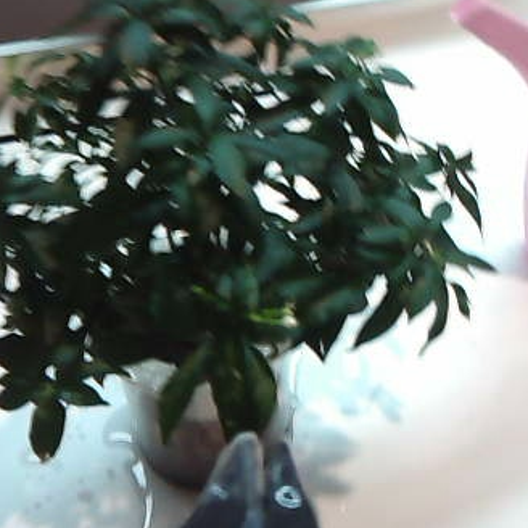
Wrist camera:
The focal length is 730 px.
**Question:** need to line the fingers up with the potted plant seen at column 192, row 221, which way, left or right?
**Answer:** The potted plant seen at column 192, row 221 lies to the gripper's left.

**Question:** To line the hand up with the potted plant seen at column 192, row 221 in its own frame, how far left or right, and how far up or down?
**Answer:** The alignment correction needed for the potted plant seen at column 192, row 221 in the gripper's own frame is 36 millimeters to the left and 43 millimeters down.

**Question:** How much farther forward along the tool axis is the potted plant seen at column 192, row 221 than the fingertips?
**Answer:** Along where the gripper points, the separation between its tips and the potted plant seen at column 192, row 221 is 126 millimeters.

